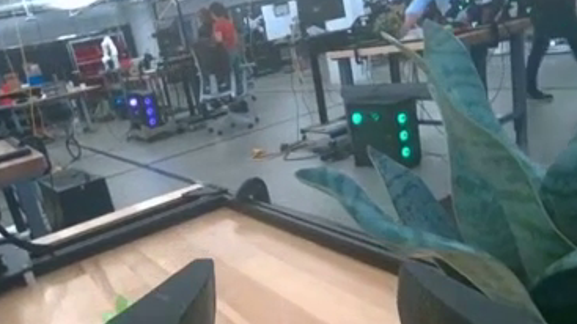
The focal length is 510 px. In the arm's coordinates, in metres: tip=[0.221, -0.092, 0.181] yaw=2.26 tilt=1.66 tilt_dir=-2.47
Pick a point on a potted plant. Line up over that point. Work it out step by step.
Potted plant: at (533, 244)
Where the gripper would land: below the image
Offset right in the image ≈ 0.087 m
Offset up in the image ≈ 0.085 m
Image right, in the arm's axes = (cos(yaw), sin(yaw)) = (cos(2.26), sin(2.26)) = (-0.636, 0.772)
Image up, in the arm's axes = (-sin(yaw), cos(yaw)) = (-0.772, -0.636)
Move = offset right × image right + offset up × image up = 0.087 × (-0.636, 0.772) + 0.085 × (-0.772, -0.636) = (-0.121, 0.013) m
Goal = tip + move = (0.221, -0.092) + (-0.121, 0.013) = (0.100, -0.079) m
Length of the move = √((-0.121)² + 0.013²) = 0.122 m
Already lined up (within 0.02 m)? 0.122 ≥ 0.02, so no
